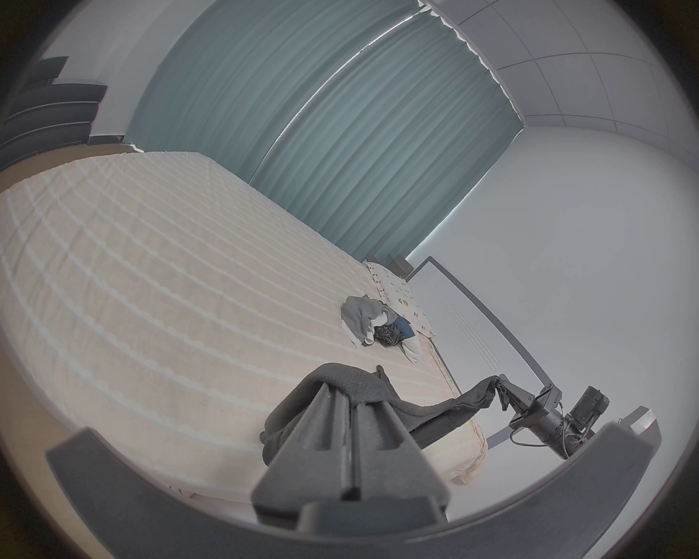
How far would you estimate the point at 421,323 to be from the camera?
4.027 feet

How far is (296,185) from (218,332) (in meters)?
1.53

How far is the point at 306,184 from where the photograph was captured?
5.032ft

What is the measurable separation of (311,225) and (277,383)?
5.175ft

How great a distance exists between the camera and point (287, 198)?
157.7 cm

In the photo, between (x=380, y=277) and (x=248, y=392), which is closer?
(x=248, y=392)

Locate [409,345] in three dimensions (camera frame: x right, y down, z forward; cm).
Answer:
(28.8, 31.7, 85.0)

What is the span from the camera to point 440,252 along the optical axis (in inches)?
64.72

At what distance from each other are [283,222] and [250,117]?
108.9cm

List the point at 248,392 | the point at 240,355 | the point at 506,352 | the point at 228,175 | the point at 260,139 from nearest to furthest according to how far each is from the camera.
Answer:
the point at 248,392 < the point at 240,355 < the point at 506,352 < the point at 228,175 < the point at 260,139

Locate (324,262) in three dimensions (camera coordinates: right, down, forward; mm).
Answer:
(-139, -96, 1061)

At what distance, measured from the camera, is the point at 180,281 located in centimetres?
34.2

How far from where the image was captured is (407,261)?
6.477 ft

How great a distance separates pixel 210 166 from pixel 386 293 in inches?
56.56

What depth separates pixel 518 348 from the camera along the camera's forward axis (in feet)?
2.49

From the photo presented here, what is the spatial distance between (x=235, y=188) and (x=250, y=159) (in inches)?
25.71

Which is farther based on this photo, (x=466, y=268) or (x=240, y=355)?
(x=466, y=268)

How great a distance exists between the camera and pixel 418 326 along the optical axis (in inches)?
47.77

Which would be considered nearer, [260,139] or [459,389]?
[459,389]

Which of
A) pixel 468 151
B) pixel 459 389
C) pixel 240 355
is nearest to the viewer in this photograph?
pixel 240 355

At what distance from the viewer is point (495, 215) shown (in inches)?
51.65

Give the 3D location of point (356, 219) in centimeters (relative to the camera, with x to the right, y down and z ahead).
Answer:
(7.2, -57.2, 177.0)

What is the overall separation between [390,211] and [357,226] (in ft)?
1.17
